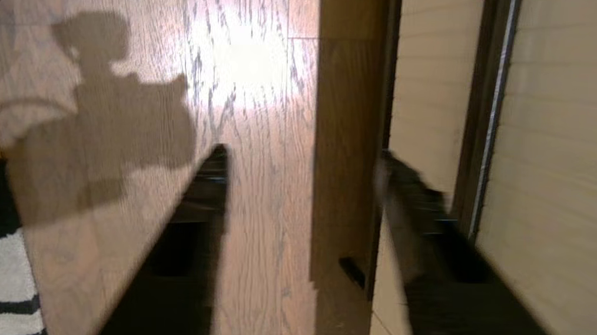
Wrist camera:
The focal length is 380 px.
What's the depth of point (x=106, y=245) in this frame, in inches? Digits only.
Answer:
19.4
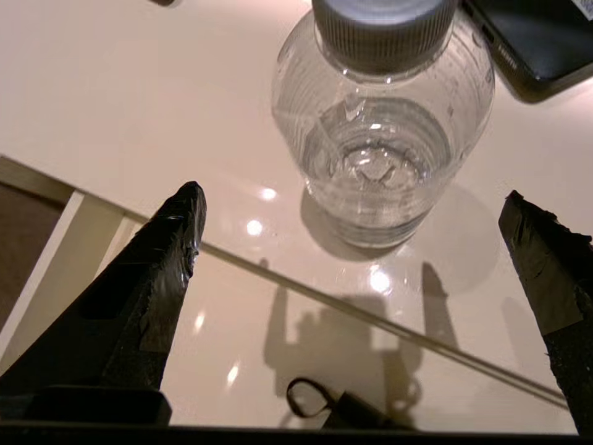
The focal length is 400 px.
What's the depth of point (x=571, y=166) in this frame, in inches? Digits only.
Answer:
9.6
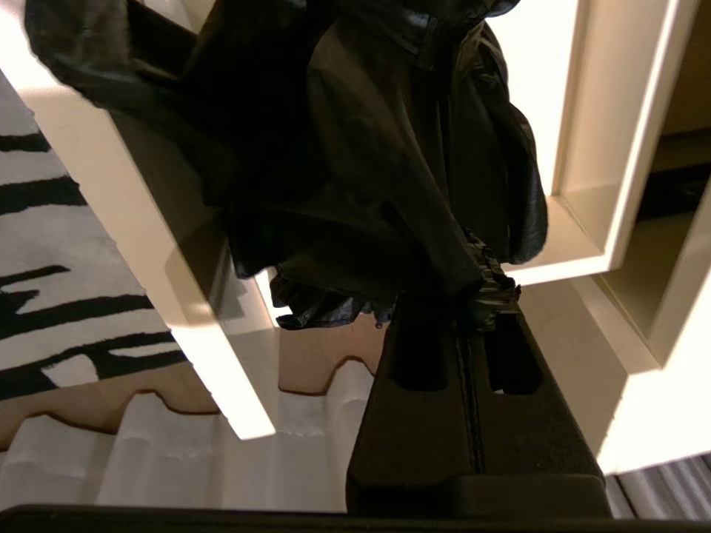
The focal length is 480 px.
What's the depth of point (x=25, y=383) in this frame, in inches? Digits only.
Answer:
30.6
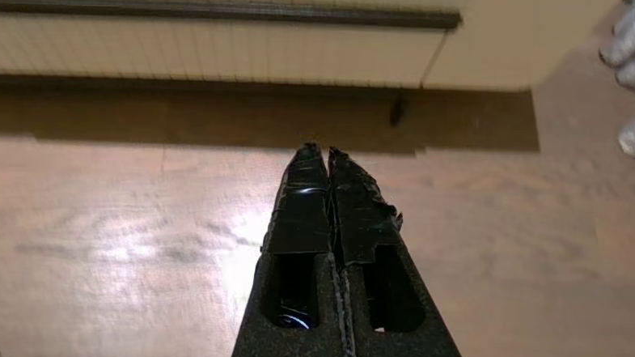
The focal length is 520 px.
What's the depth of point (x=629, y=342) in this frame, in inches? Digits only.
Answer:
27.6
